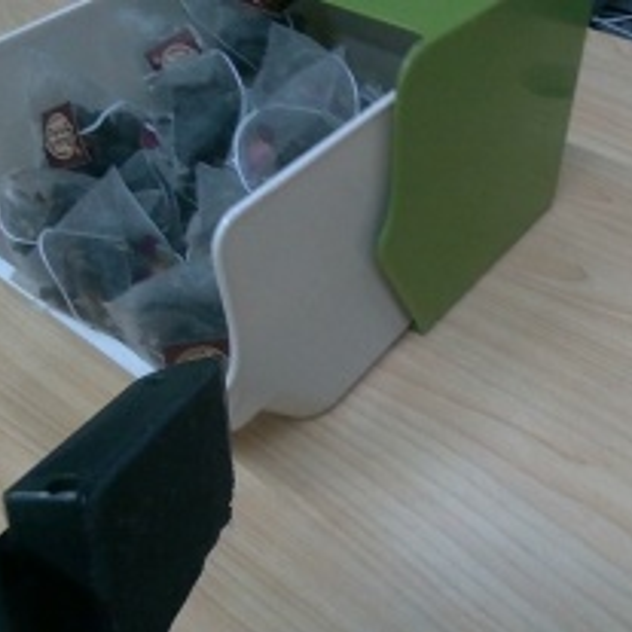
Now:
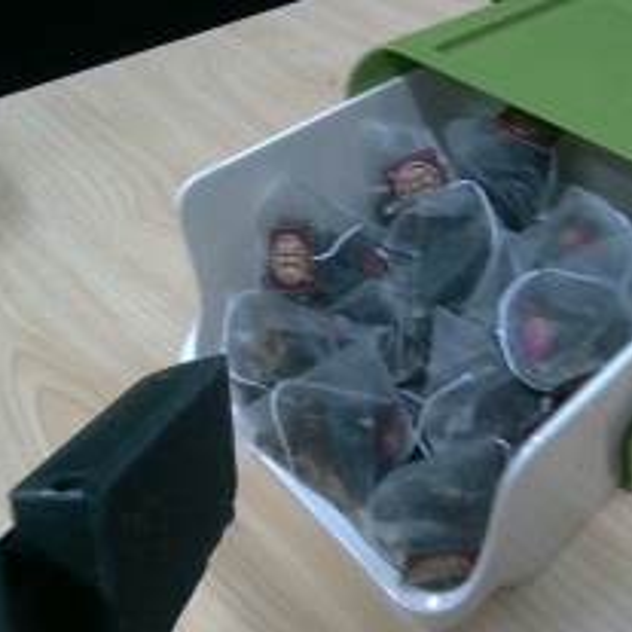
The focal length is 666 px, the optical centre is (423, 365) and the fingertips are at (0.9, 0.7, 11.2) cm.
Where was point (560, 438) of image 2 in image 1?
[263, 209]
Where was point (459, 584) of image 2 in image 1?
[226, 381]
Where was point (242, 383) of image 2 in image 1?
[20, 242]
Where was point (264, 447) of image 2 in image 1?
[48, 299]
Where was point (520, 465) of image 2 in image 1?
[222, 230]
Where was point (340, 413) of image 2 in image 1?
[103, 248]
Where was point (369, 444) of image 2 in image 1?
[130, 270]
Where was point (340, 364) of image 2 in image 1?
[96, 205]
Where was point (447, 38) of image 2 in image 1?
out of view
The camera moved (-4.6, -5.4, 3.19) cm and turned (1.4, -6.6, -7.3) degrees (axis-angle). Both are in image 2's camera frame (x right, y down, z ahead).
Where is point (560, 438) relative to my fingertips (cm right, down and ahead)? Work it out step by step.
Match in image 1: (263, 209)
Lens distortion: small
Corrected for the turn = (263, 209) rotated by (-1.4, 6.6, 7.3) degrees = (362, 215)
Disparity in y = 215 - 438 = -223 px
Pixels from centre = 215 - 365 = -150 px
Depth = (focal length * move down - pixels from centre * move ahead) / disparity = (666 * (-5.4) - (-150) * 3.19) / (-223) = (-3596.4 - (-478.5)) / (-223) = -3117.9 / (-223) = 14.0 cm
Right of the camera = (x - centre x) * depth / focal length = (560 - 423) * 14.0 / 666 = 2.9 cm
Down from the camera = (y - centre y) * depth / focal length = (438 - 365) * 14.0 / 666 = 1.5 cm
From the fingertips = (right, down, depth) - fingertips = (2.9, 1.5, 14.0) - (0.9, 0.7, 11.2) = (2.0, 0.8, 2.8) cm
If I closed now, would that point be between the fingertips? no
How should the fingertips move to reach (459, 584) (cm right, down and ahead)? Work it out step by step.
Match in image 1: (226, 381)
Lens distortion: small
Corrected for the turn = (226, 381) rotated by (-1.4, 6.6, 7.3) degrees = (305, 377)
Disparity in y = 377 - 584 = -207 px
Pixels from centre = 377 - 365 = 12 px
Depth = (focal length * move down - pixels from centre * move ahead) / disparity = (666 * (-5.4) - 12 * 3.19) / (-207) = (-3596.4 - 38.28) / (-207) = -3634.68 / (-207) = 17.6 cm
Right of the camera = (x - centre x) * depth / focal length = (459 - 423) * 17.6 / 666 = 1.0 cm
Down from the camera = (y - centre y) * depth / focal length = (584 - 365) * 17.6 / 666 = 5.8 cm
From the fingertips = (right, down, depth) - fingertips = (1.0, 5.8, 17.6) - (0.9, 0.7, 11.2) = (0.1, 5.1, 6.4) cm
If I closed now, would that point be between the fingertips? no
